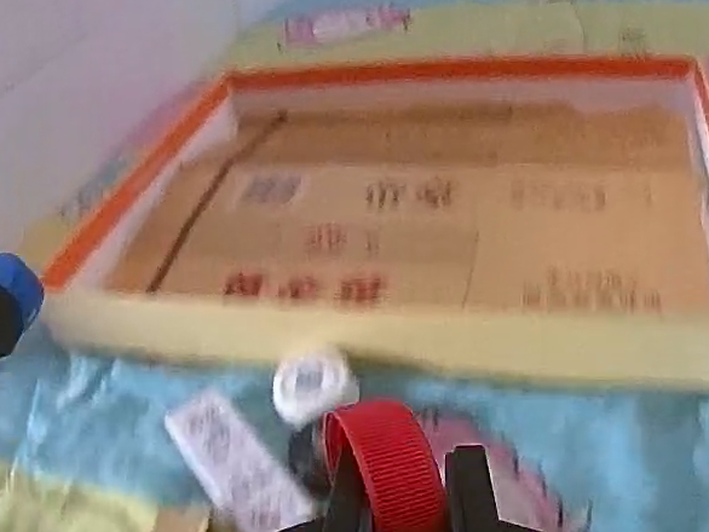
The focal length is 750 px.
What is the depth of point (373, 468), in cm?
10.4
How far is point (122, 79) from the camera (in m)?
0.514
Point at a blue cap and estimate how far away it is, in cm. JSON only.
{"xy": [6, 279], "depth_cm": 18.0}
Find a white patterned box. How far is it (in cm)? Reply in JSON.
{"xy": [240, 467], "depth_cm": 24.1}
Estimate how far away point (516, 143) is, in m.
0.399
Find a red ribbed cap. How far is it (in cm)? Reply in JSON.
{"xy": [393, 485], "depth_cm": 10.2}
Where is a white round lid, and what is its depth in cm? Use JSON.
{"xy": [312, 382], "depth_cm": 26.4}
